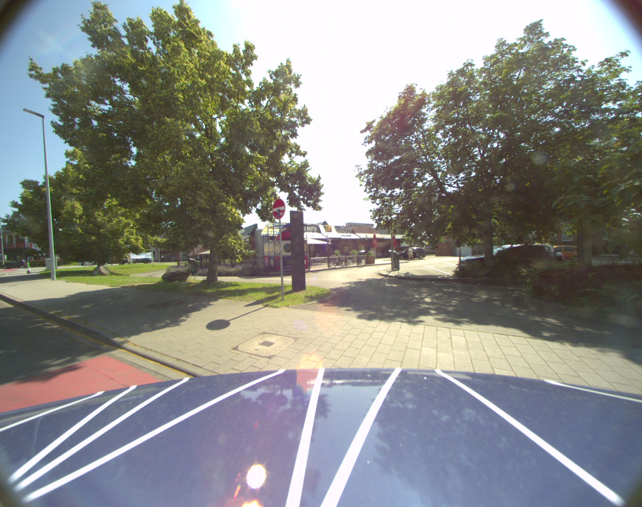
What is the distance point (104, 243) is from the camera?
58.4ft

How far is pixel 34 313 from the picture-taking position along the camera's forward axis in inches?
259

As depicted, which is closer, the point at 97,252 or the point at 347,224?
the point at 97,252

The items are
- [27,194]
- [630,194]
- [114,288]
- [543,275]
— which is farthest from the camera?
[27,194]

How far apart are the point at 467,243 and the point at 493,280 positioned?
223cm

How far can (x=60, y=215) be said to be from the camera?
18.4m

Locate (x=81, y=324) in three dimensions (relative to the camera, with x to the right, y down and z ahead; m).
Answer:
(-5.66, 1.61, 5.30)

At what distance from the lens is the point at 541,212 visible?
8.16m

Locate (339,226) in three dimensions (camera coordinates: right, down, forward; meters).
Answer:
(2.51, -4.29, 32.83)

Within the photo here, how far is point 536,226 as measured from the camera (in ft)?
33.0

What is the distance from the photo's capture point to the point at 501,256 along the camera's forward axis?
11442 millimetres

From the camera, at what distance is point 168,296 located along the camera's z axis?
804 centimetres

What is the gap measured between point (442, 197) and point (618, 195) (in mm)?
8576

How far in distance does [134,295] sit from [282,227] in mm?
12855

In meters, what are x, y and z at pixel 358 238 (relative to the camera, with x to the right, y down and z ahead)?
(5.51, -2.67, 34.30)

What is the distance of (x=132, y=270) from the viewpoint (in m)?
27.4

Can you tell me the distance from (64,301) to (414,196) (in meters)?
14.9

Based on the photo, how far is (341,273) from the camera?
1650cm

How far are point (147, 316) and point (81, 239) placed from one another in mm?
18159

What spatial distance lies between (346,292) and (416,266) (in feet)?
42.7

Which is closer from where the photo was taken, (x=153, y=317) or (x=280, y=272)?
(x=153, y=317)

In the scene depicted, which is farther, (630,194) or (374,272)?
(374,272)

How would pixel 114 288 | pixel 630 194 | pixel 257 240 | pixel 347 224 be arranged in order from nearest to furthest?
pixel 630 194 → pixel 114 288 → pixel 257 240 → pixel 347 224
